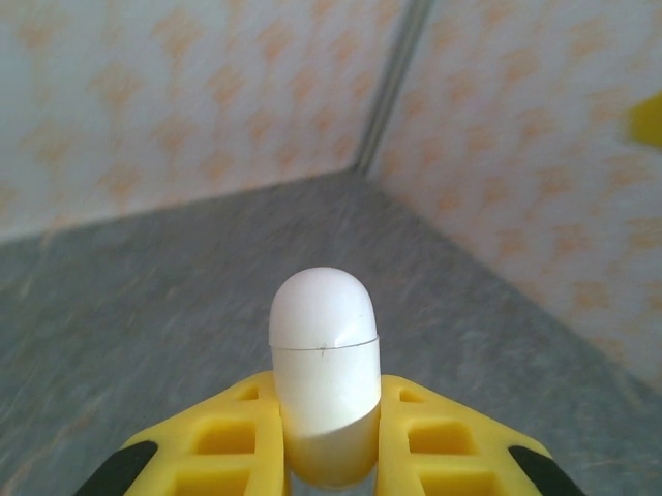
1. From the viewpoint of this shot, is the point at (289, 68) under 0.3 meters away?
No.
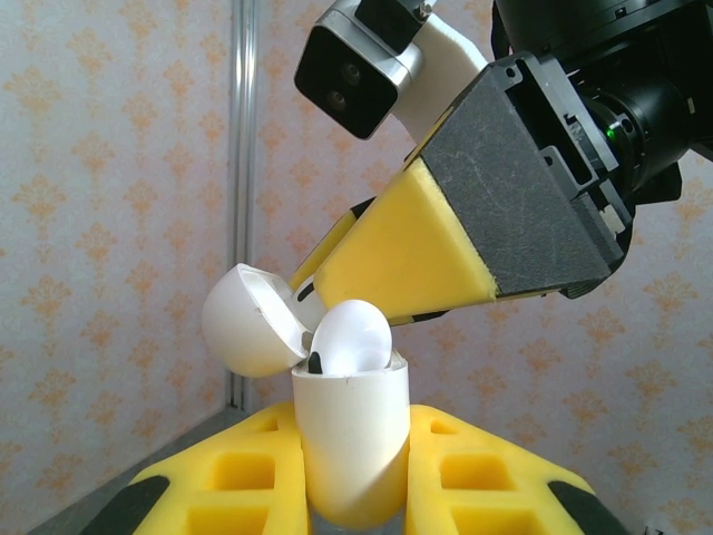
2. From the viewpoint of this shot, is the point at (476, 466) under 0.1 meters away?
Yes.
